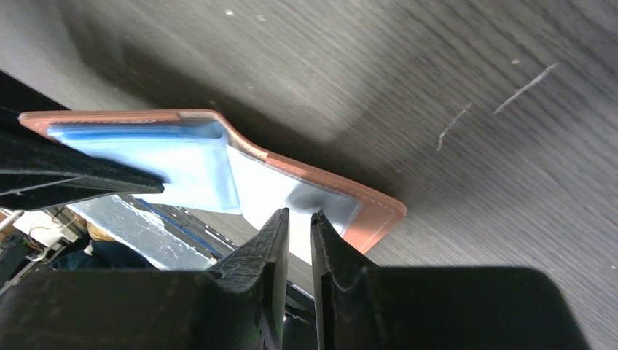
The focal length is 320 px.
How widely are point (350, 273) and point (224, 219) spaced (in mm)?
194

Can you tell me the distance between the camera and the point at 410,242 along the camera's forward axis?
15.0 cm

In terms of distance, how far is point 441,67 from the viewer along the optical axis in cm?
8.0

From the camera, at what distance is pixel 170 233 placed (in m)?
0.384

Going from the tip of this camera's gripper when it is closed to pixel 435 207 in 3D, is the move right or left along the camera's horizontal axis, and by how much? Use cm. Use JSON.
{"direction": "right", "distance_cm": 5.4}

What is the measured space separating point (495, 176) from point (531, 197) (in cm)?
1.3

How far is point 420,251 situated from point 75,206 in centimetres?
72.2

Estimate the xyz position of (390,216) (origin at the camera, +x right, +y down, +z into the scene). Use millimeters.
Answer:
(35, 15, 130)

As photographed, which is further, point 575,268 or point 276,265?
point 575,268

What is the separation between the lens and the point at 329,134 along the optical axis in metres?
0.119

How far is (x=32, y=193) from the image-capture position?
0.533 ft

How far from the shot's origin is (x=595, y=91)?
0.068 metres

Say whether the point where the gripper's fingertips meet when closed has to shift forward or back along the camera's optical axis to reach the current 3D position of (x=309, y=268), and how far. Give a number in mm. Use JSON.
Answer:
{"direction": "forward", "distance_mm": 100}

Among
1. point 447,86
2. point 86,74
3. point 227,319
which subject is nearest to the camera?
point 227,319

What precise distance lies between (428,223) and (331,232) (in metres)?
0.047

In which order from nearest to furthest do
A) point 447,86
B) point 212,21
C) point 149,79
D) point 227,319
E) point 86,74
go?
point 227,319
point 447,86
point 212,21
point 149,79
point 86,74

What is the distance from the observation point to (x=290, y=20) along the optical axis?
0.296ft

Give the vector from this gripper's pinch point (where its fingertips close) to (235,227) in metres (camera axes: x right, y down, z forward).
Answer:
(-0.055, 0.022, 0.111)

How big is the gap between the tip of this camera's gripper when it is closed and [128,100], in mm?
118

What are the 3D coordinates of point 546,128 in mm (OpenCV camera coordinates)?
(61, -13, 79)

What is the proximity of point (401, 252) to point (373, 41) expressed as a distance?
0.112 m

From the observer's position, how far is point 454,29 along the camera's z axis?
7.2cm

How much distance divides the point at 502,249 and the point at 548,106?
2.66 inches

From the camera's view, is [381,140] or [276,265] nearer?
[276,265]

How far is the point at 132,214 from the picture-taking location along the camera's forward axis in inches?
15.94

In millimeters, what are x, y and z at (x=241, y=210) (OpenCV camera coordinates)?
(-37, 18, 184)
